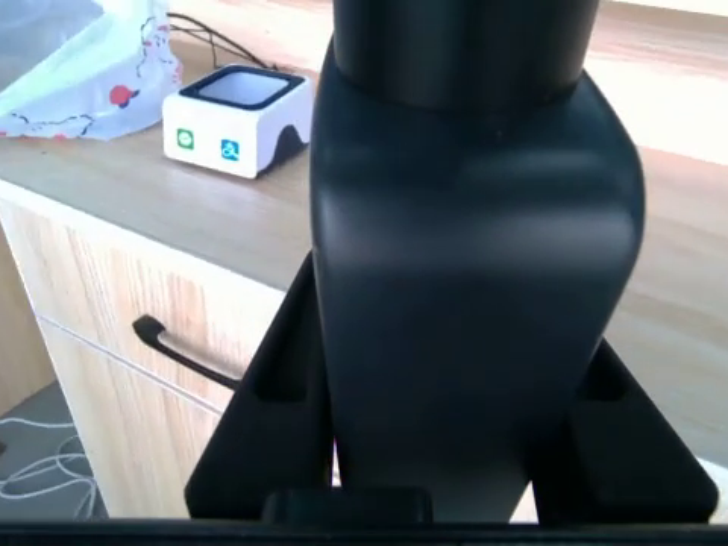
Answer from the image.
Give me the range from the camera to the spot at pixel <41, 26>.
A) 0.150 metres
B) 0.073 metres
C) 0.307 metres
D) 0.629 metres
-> D
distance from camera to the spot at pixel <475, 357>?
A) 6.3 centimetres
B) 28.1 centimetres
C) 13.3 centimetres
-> A
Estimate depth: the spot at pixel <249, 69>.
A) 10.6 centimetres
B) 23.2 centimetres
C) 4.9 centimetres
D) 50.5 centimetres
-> D
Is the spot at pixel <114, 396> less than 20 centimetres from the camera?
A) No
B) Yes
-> A
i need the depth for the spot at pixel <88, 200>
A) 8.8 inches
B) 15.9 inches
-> B
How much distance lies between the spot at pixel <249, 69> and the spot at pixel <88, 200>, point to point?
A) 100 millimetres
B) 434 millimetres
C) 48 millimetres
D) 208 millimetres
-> D
